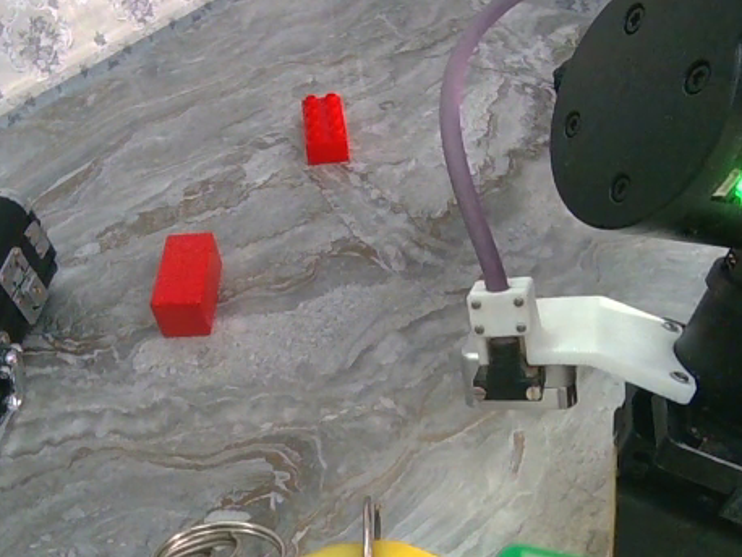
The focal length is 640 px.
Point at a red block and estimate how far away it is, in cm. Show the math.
Position in the image: (187, 287)
Opposite edges: (179, 336), (193, 233)
Span in pixels = √((193 - 179)² + (336 - 233)²) = 104 px
Actual span ≈ 6.5 cm
Depth = focal length × actual span / span in pixels = 640 × 6.5 / 104 = 40.0 cm
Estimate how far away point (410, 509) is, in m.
0.302
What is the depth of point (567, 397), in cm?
22.2
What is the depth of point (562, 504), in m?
0.299
